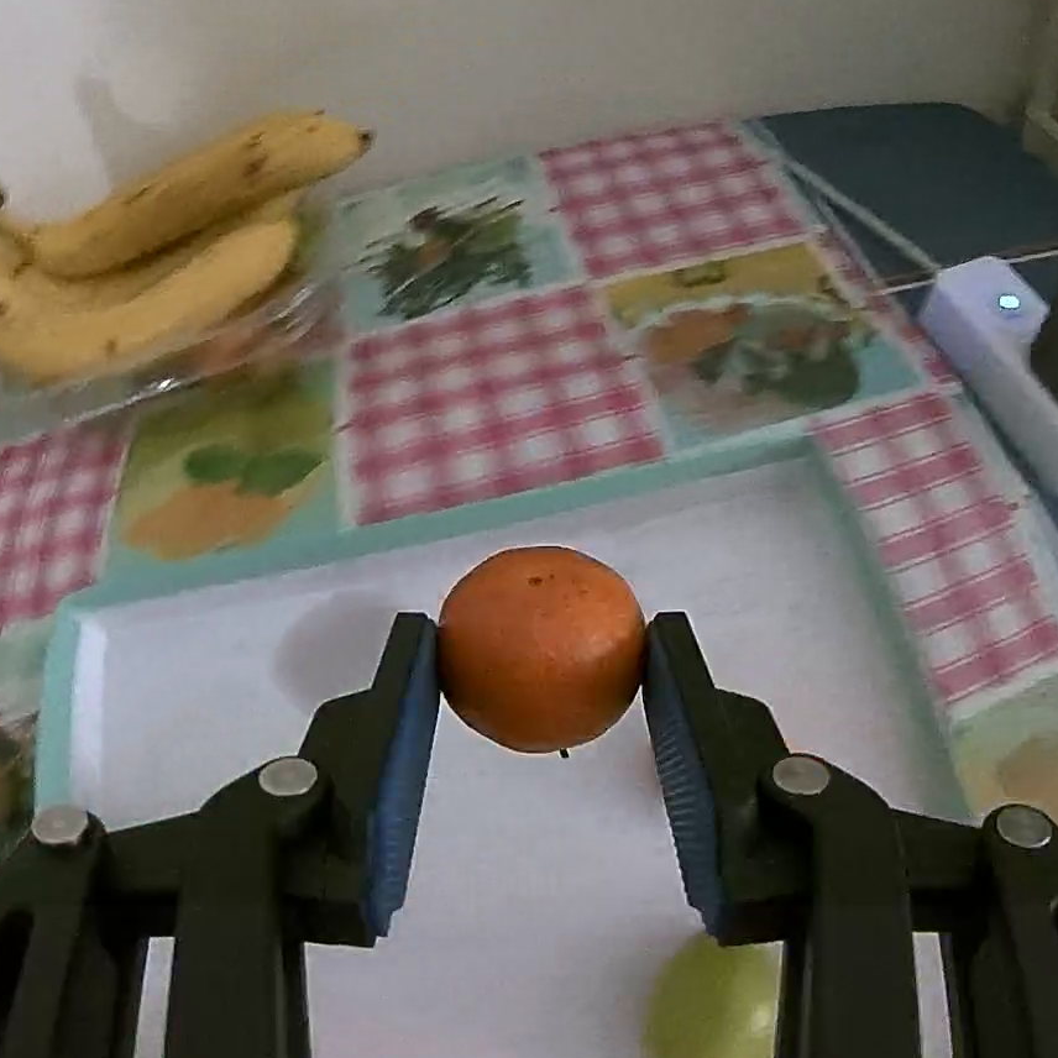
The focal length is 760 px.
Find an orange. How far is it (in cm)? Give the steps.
Pixel: (539, 630)
Edges: (541, 546), (541, 752)
Apparent size = 752 − 546 = 206 px
Real size ≈ 3.3 cm
Distance from the camera = focal length × real size / apparent size = 760 × 3.3 / 206 = 12.2 cm
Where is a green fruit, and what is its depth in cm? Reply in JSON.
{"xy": [711, 1016], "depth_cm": 14.7}
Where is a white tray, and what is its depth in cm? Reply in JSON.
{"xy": [477, 1049], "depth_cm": 17.1}
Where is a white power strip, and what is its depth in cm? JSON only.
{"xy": [979, 313], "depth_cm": 28.6}
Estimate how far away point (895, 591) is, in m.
0.212
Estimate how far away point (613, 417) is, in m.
0.299
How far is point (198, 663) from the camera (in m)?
0.255
